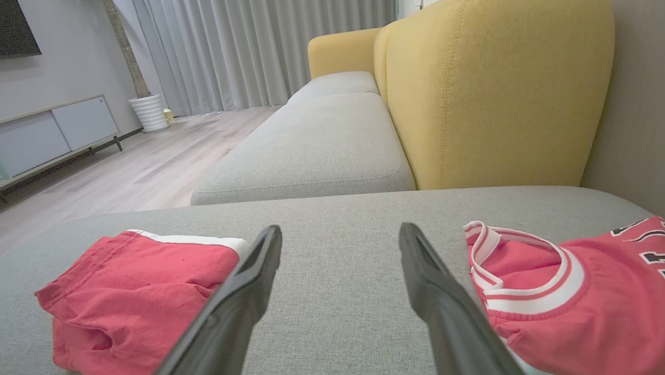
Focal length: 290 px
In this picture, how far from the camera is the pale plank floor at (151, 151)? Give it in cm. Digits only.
256.8

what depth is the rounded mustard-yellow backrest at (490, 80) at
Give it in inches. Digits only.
19.6

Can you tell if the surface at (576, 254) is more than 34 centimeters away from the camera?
nope

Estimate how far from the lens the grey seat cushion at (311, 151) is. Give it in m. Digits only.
0.774

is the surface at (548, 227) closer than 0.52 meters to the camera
yep

